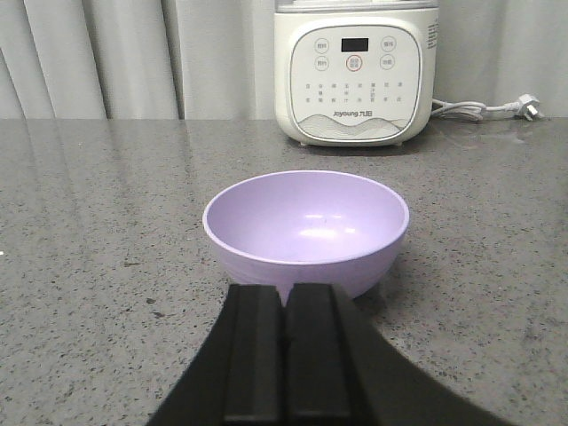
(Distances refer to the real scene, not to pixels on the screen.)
[request] Distance from the point at column 133, row 69 to the point at column 184, row 310?
[reply] Roughly 56 centimetres
[request] Using depth, how far is the point at column 159, row 185 from the point at column 327, row 39?
[reply] Roughly 25 centimetres
[request] Could you figure out which of the point at column 453, row 48 and the point at column 159, row 185 is farther away?
[reply] The point at column 453, row 48
[request] Which lies at a shorter distance from the camera: the point at column 376, row 93 or the point at column 184, row 310?
[reply] The point at column 184, row 310
